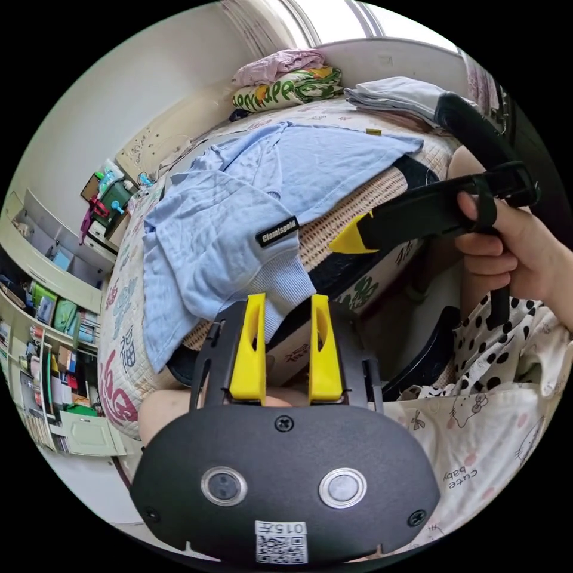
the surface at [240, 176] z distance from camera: 12.8 inches
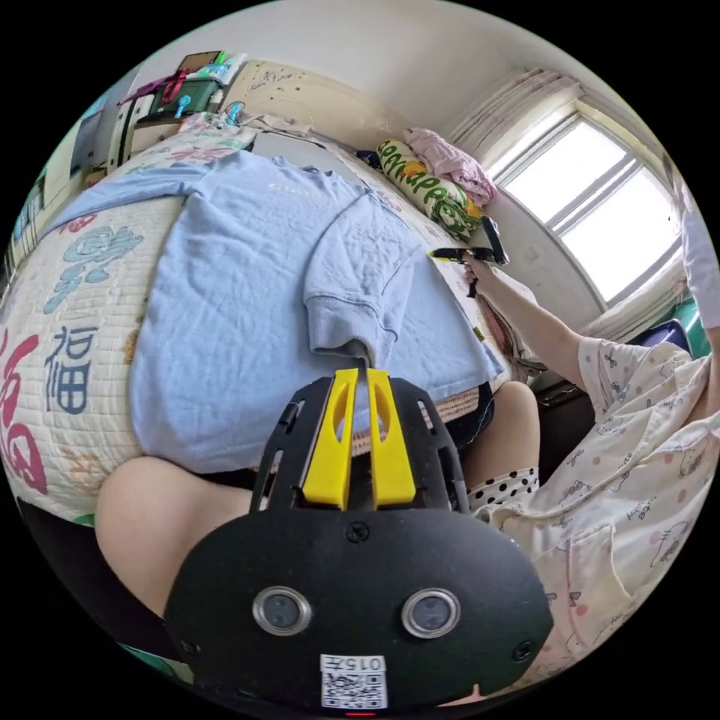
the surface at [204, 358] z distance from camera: 6.7 inches
